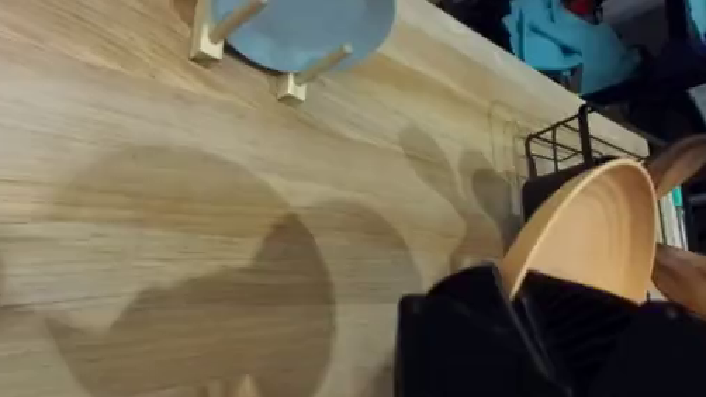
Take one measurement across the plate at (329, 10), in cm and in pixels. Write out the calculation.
Real size ≈ 9.4 cm
Edge pixels: (246, 23), (393, 23)
Size in pixels = 393 − 246 = 147 px
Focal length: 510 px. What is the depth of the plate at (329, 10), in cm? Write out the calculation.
Distance = focal length × real size ÷ size in pixels = 510 × 9.4 ÷ 147 = 32.6 cm
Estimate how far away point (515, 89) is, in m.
0.658
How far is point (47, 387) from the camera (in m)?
0.249
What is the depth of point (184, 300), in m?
0.305
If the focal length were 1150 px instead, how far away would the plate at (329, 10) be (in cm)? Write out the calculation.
Distance = focal length × real size ÷ size in pixels = 1150 × 9.4 ÷ 147 = 73.5 cm
